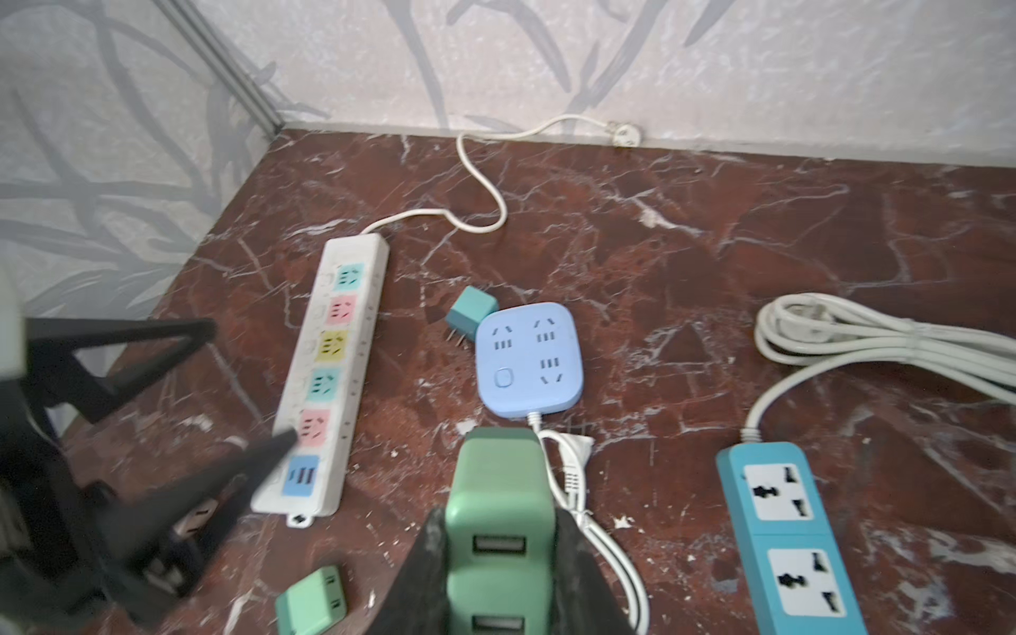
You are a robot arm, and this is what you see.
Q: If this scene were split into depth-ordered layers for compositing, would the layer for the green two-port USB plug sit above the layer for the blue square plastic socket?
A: yes
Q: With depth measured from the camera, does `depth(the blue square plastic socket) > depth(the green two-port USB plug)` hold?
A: yes
